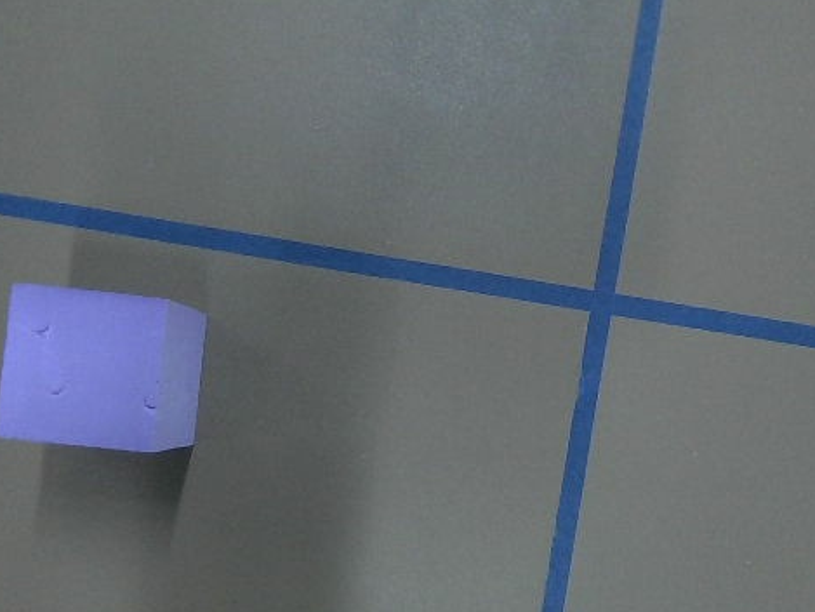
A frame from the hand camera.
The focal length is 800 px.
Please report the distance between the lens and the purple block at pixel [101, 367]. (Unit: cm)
about 30.9cm
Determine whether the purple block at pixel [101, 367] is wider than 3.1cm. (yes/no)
yes
